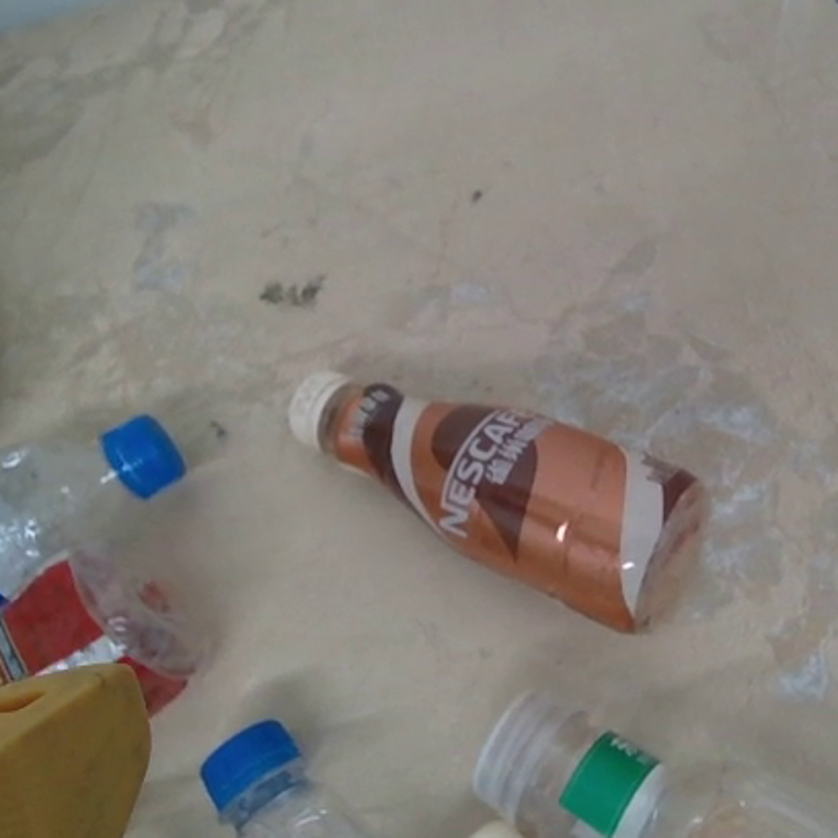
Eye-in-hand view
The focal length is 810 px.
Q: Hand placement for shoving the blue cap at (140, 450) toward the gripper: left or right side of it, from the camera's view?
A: left
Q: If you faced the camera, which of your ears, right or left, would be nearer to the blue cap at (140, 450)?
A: right
